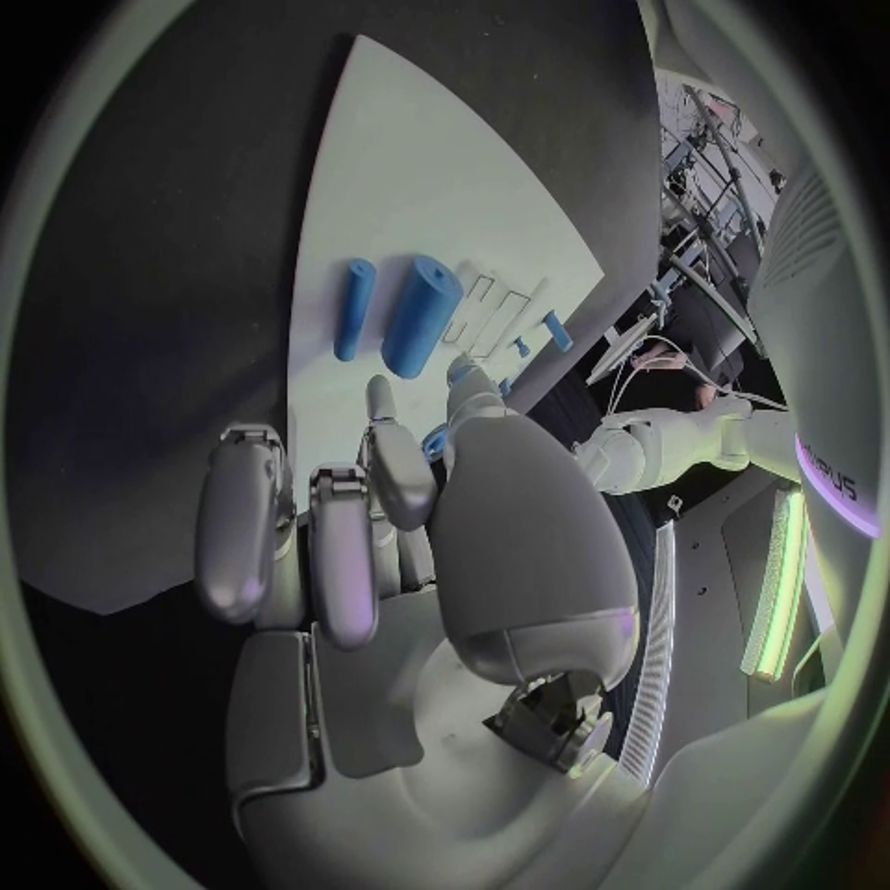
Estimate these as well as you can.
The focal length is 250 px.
The width of the long blue cylinder near (431,295) is 30 millimetres.
The camera depth at the long blue cylinder near (431,295) is 123 millimetres.
